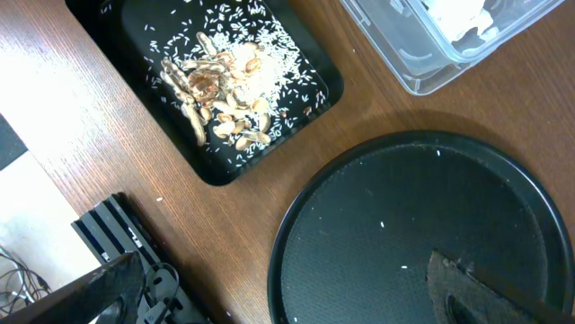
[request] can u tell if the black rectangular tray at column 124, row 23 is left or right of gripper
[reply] left
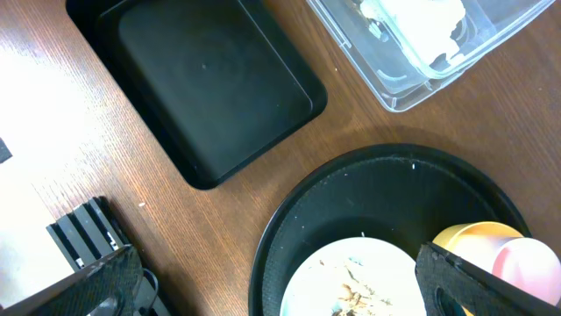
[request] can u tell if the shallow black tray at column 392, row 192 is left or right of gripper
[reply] right
